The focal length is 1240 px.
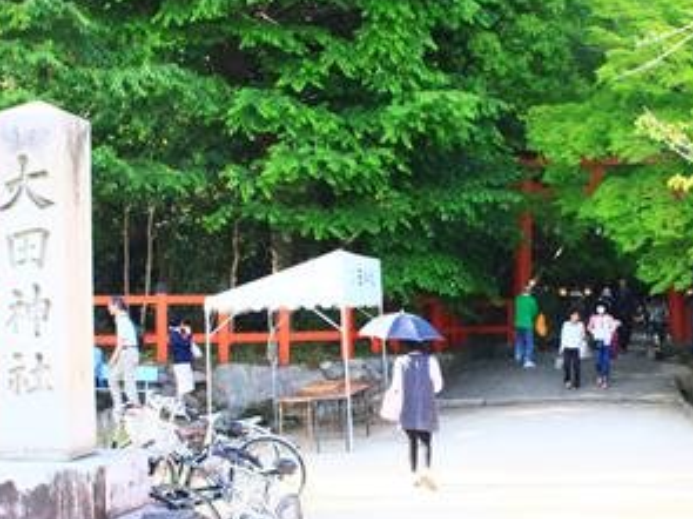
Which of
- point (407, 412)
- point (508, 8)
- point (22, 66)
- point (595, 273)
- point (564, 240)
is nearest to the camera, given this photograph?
point (407, 412)

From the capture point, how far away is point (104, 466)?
7.54 m

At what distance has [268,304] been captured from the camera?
15.5 metres

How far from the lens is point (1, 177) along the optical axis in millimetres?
7977

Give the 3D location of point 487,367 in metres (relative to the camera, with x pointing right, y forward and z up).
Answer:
(2.97, 25.89, -2.28)

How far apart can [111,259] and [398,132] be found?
8435 mm

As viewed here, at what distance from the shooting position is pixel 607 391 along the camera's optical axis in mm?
21848

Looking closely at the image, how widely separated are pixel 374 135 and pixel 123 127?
13.0 feet

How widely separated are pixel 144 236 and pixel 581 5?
9.47 metres

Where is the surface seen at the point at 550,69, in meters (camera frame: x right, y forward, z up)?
(3.82, 23.06, 3.55)

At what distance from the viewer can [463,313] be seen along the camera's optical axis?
86.1 ft

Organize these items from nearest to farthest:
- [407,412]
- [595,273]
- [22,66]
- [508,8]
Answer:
[407,412]
[22,66]
[508,8]
[595,273]

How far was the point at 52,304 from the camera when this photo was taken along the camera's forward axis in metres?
7.81

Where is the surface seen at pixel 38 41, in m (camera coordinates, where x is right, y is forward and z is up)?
(-4.66, 19.66, 3.32)

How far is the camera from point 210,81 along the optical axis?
64.7 feet

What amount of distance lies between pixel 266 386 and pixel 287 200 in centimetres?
313

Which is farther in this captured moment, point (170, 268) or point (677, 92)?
point (170, 268)

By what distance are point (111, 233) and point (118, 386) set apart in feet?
23.0

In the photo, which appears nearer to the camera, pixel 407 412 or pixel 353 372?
pixel 407 412

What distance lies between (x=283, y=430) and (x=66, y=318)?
34.9ft

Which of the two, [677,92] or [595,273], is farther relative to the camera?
[595,273]

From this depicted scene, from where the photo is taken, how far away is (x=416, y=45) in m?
19.6

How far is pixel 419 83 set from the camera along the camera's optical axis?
19.7 metres
